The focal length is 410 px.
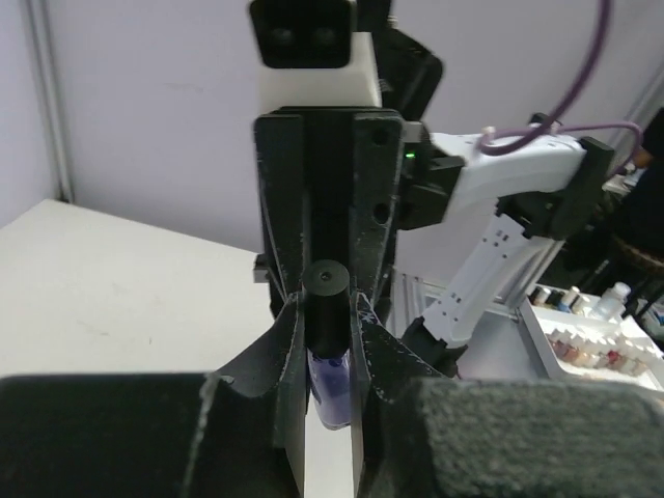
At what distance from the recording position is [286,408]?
66 millimetres

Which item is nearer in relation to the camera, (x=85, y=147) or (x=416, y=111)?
(x=416, y=111)

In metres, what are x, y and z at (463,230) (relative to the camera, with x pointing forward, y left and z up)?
(0.843, -0.268, 0.051)

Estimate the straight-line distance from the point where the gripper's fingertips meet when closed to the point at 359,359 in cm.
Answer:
6.2

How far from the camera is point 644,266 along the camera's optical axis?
1647 millimetres

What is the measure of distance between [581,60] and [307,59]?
65.9cm

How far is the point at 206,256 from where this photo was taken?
0.806 meters

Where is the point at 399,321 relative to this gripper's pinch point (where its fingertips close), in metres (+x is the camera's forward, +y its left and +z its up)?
(0.653, -0.131, -0.112)

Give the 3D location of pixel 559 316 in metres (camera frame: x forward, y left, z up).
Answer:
(0.860, -0.480, -0.131)

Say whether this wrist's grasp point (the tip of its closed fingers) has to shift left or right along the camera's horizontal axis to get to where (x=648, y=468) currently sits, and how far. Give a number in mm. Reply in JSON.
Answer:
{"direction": "right", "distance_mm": 25}

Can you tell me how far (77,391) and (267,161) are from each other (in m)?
0.151

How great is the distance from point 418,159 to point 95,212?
0.773 metres

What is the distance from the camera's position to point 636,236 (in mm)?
1646

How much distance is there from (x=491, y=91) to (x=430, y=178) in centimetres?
48.0

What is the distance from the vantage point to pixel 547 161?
1.320 ft

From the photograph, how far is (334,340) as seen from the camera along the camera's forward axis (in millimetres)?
129

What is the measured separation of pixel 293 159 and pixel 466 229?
0.727m

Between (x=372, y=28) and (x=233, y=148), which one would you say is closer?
(x=372, y=28)

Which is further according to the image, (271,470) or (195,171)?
(195,171)

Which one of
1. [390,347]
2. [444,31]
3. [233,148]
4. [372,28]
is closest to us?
[390,347]

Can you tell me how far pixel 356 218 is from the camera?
17.5 centimetres

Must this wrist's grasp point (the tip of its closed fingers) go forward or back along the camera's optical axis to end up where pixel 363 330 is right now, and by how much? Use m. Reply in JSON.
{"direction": "back", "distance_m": 0.043}

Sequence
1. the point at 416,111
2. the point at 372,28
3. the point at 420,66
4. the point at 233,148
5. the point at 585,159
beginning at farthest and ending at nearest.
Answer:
1. the point at 233,148
2. the point at 585,159
3. the point at 416,111
4. the point at 420,66
5. the point at 372,28

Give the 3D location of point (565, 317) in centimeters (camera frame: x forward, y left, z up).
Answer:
(86.0, -49.4, -13.3)

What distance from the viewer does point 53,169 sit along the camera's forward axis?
82.5 centimetres

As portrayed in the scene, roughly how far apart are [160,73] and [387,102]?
0.628 m

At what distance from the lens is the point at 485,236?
526 mm
